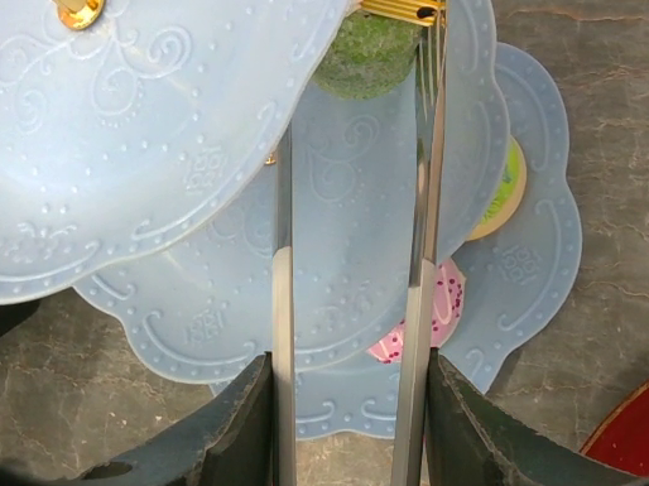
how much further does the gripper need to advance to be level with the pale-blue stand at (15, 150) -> 34 millimetres
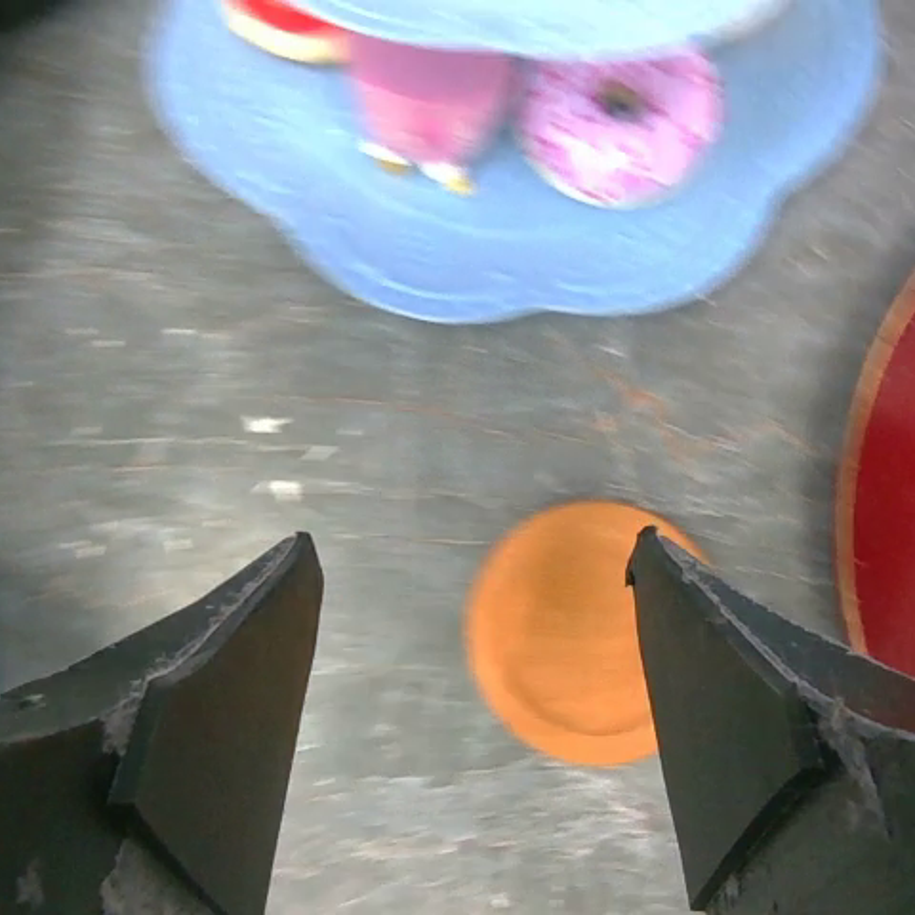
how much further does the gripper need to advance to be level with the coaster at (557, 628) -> 53 millimetres
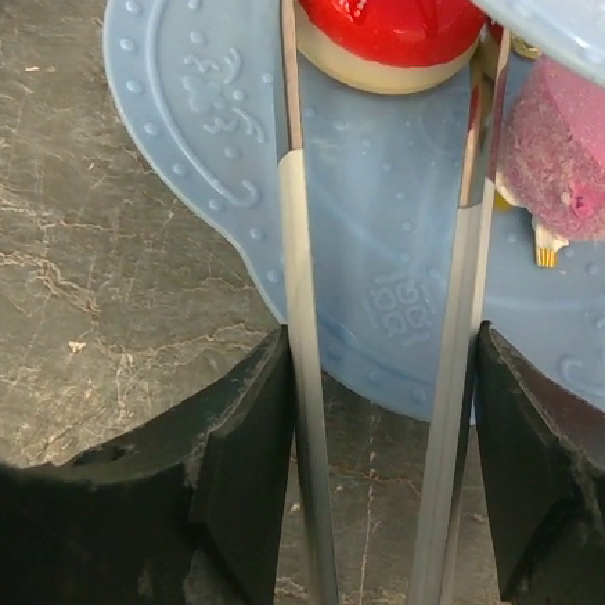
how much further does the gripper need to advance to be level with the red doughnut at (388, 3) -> 74 millimetres
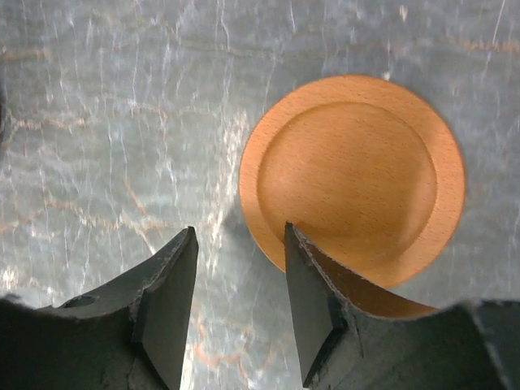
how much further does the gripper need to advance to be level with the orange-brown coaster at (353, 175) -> 16 millimetres
